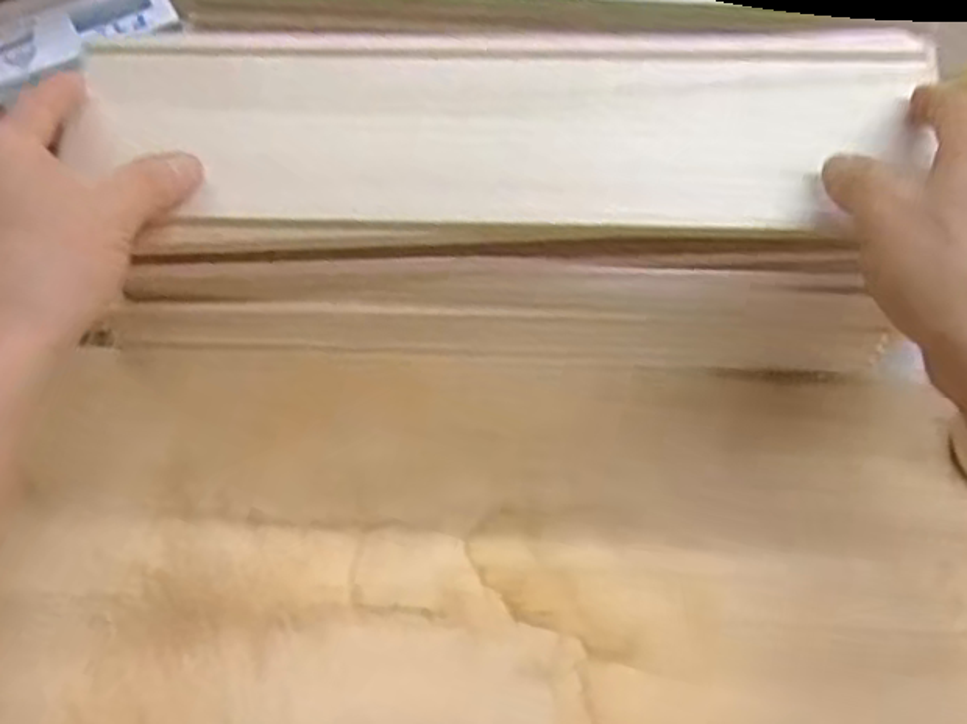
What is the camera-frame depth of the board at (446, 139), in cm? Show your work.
Opposite edges: (60, 150), (931, 139)
Real size across the view ≈ 38.0 cm
Size in pixels = √((931 − 60)² + (150 − 139)²) = 871 px
Focal length ≈ 920 px
Depth = focal length × real size ÷ size in pixels = 920 × 38.0 ÷ 871 = 40.1 cm
